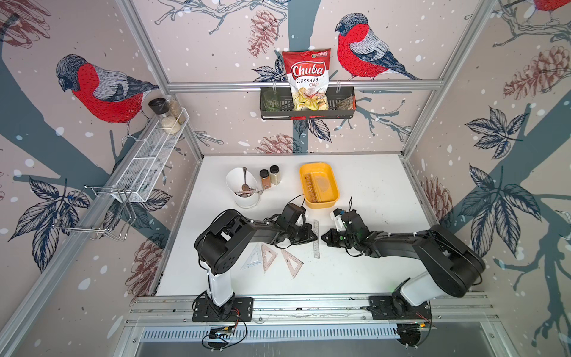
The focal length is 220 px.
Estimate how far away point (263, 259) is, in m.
0.859
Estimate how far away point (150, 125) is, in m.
0.842
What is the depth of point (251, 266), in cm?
84.6
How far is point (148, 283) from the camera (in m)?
0.838
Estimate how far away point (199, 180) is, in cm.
113.8
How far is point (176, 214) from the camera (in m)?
1.039
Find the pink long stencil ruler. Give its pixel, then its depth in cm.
(310, 182), 109.4 cm
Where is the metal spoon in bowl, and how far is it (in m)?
(245, 187), 1.025 m
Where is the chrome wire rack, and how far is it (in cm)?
(116, 216), 71.0 cm
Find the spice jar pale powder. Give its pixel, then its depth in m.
(275, 175), 1.036 m
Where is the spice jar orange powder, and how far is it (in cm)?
(266, 180), 102.9 cm
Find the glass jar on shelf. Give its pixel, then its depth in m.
(175, 108), 0.863 m
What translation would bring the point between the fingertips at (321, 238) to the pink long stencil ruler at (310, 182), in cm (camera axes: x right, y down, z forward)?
-3.3, -22.4, 18.7
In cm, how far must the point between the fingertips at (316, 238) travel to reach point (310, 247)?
4.5
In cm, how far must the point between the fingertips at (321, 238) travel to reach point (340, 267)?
12.9
